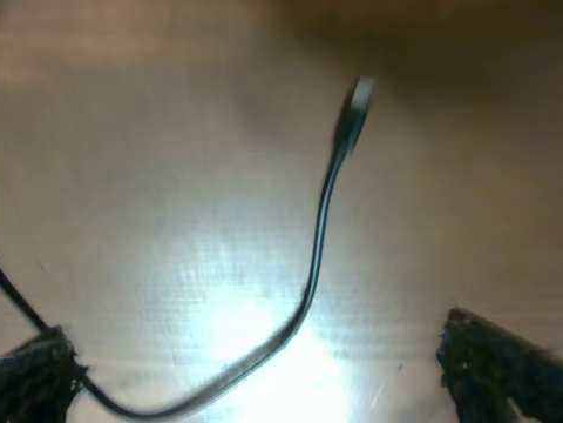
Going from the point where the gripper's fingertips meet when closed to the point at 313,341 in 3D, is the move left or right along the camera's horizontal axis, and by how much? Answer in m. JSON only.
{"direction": "right", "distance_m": 0.028}

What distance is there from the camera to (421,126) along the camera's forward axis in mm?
196

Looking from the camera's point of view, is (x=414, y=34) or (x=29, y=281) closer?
(x=414, y=34)

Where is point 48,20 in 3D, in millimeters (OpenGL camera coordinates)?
(-126, 104, -193)

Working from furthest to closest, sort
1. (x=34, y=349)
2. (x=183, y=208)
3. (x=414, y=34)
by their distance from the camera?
(x=183, y=208)
(x=414, y=34)
(x=34, y=349)

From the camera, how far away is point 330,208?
206mm

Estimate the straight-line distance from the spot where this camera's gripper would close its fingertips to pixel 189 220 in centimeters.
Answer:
12.7

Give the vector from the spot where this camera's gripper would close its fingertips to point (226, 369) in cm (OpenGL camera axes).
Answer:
(-2.3, -6.1, -13.2)

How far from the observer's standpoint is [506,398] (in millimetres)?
78

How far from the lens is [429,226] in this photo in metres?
0.205

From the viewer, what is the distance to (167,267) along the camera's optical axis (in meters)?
0.216

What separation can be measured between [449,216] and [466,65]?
74 millimetres

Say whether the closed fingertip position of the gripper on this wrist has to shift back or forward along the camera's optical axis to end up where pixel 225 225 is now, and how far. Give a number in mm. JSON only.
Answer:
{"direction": "forward", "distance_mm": 116}

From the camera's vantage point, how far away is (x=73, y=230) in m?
0.215

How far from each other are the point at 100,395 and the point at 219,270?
0.394 feet

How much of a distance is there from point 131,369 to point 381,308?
156 mm

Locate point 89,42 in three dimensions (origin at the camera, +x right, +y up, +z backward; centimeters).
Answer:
(-10.3, 9.1, -19.4)

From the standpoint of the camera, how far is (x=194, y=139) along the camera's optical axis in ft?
0.662

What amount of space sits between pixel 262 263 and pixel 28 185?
0.146m

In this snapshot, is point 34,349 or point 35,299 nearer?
point 34,349

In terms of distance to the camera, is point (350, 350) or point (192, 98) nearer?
point (192, 98)

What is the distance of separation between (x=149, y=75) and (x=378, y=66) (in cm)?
11.8

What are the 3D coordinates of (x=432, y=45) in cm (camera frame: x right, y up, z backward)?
(7.2, 8.0, -18.9)

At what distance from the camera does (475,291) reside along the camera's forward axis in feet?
0.690

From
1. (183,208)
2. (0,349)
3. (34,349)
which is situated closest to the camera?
(34,349)

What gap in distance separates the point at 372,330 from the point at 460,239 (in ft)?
0.222

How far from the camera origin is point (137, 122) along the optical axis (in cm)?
20.1
